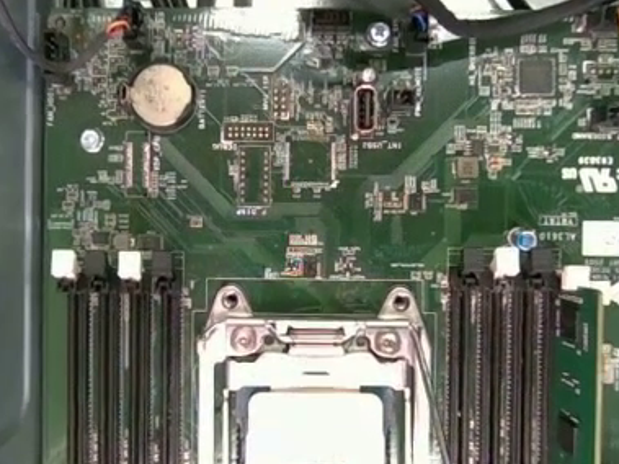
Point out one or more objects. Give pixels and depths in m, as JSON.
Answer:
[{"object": "cpu", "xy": [314, 437], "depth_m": 0.206}, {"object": "green memory module", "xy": [570, 433], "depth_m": 0.197}]

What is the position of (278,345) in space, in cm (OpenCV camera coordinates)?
(-1.0, 3.7, 21.0)

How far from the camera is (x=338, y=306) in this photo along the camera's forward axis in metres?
0.21

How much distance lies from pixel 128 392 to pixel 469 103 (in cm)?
14.7

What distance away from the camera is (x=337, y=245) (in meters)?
0.21

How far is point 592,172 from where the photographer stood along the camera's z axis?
0.22m

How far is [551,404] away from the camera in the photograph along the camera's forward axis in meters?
0.21

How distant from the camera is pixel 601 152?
0.22 metres

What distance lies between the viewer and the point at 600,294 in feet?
0.61

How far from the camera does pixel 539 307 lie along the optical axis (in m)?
0.21

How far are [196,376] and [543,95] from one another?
146 millimetres

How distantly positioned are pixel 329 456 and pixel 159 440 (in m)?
0.06

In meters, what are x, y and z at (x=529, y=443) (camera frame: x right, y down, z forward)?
(0.071, 0.068, 0.213)

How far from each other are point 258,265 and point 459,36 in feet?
0.33

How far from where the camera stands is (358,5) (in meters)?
0.22
